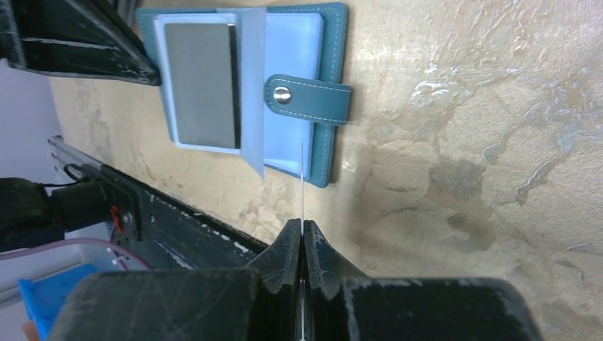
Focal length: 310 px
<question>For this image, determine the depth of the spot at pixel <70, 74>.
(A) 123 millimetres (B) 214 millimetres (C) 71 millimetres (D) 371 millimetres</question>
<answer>B</answer>
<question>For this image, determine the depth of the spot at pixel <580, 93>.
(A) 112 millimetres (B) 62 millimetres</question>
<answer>A</answer>
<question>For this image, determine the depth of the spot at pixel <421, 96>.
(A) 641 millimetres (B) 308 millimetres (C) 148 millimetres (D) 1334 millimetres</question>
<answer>C</answer>
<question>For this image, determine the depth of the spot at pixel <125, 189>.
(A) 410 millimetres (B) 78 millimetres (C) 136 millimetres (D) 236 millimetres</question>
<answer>A</answer>
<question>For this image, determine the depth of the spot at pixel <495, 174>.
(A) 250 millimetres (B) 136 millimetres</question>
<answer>B</answer>
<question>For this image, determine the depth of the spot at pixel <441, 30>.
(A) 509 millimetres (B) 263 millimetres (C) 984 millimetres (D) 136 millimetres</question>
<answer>D</answer>
